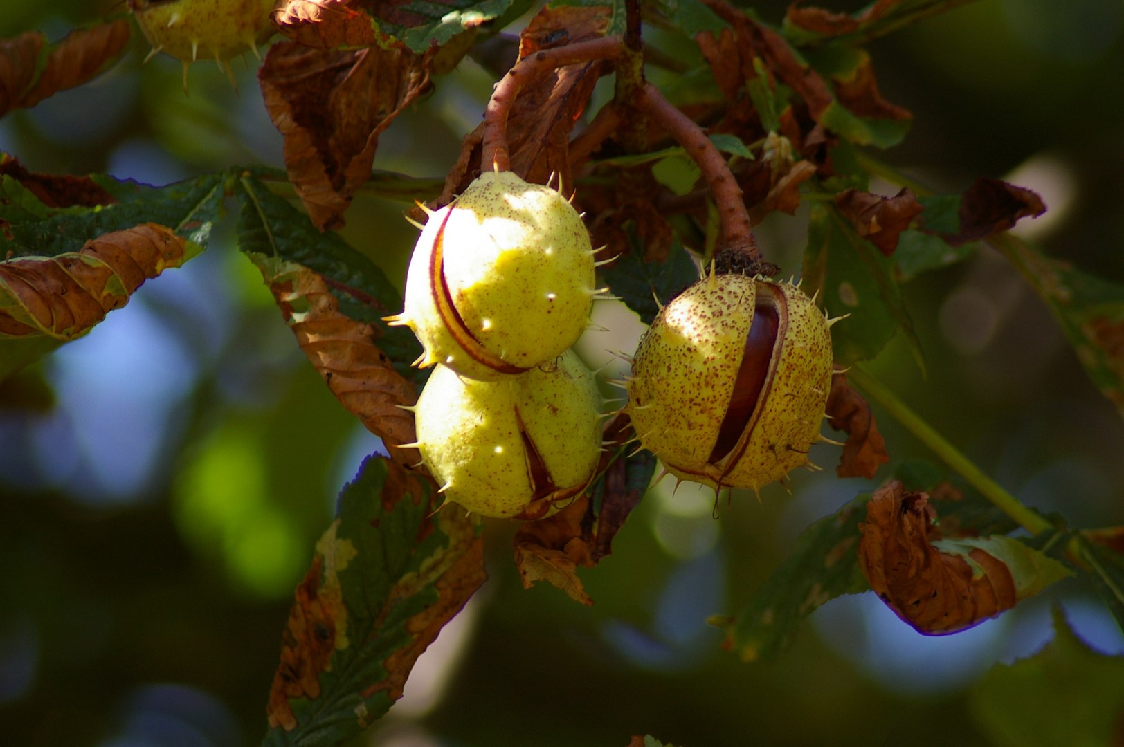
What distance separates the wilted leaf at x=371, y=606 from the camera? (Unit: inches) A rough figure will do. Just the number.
15
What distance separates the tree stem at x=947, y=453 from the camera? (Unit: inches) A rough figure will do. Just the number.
17
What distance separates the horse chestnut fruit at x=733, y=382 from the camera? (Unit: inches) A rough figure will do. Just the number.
12
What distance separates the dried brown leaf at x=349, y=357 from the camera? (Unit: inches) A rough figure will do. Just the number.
14
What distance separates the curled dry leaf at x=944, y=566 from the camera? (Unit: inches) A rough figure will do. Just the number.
13
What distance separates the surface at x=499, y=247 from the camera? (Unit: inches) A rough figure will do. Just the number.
11
